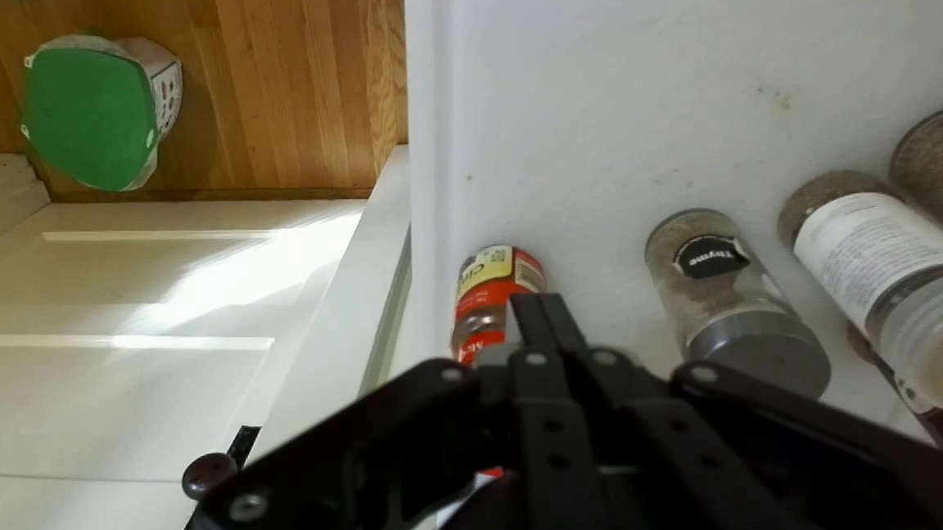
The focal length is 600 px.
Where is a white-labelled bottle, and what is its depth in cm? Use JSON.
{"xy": [874, 246], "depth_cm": 21.7}
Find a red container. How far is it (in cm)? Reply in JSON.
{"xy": [485, 290], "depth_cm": 26.0}
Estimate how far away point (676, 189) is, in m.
0.273
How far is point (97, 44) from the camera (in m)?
1.086
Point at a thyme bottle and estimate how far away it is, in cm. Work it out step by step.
Location: (715, 278)
Edge pixels: (681, 352), (775, 284)
Apparent size = sqrt((775 - 681)^2 + (352 - 284)^2) = 116 px
Real size ≈ 4.3 cm
Distance from the camera = focal length * real size / apparent size = 600 * 4.3 / 116 = 22.2 cm
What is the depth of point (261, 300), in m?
1.018
